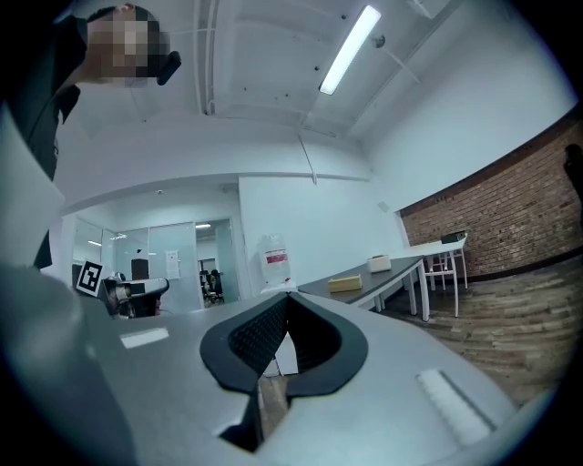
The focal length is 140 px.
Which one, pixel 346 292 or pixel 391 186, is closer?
pixel 346 292

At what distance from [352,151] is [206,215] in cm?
355.9

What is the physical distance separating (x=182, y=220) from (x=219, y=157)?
231.6 cm

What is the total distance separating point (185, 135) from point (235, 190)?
204.2 cm

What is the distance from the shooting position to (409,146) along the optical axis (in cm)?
156.5

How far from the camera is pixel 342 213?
73.94 inches

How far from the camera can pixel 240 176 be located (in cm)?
154.2

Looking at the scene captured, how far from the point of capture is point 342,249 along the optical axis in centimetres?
170.6

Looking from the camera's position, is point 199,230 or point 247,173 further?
point 199,230

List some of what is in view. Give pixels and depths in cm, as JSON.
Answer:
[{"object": "pale box", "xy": [380, 265], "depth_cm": 105.9}, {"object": "tan box", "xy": [344, 284], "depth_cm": 88.9}]

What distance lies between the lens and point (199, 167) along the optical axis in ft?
4.427

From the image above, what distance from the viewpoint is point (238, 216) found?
10.736 ft

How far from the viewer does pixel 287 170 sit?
171.5 cm

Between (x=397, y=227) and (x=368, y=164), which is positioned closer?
(x=397, y=227)

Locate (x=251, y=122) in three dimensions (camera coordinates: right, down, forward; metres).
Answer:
(-0.637, -1.694, 1.780)

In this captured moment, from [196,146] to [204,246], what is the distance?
4147mm

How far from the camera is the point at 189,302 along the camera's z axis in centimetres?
245.9

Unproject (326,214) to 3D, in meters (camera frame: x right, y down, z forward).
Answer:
(0.450, -0.213, 1.782)
